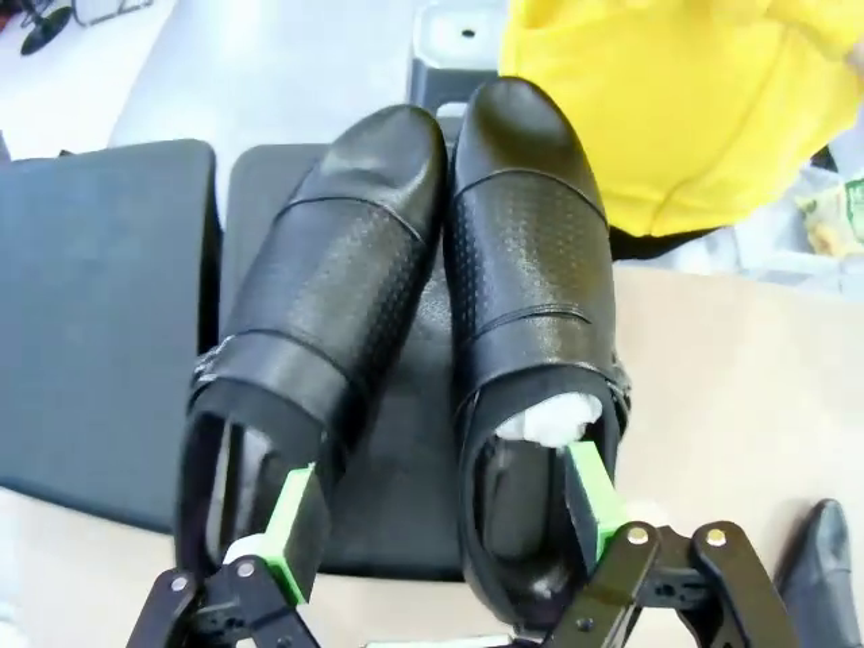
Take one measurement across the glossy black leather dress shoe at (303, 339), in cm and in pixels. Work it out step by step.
Physical size ≈ 7.4 cm
Edges: (235, 304), (383, 380)
Size in pixels = √((383 - 235)² + (380 - 304)²) = 166 px
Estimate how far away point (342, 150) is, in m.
0.233
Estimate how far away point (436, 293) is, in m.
0.268
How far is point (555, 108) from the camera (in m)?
0.232
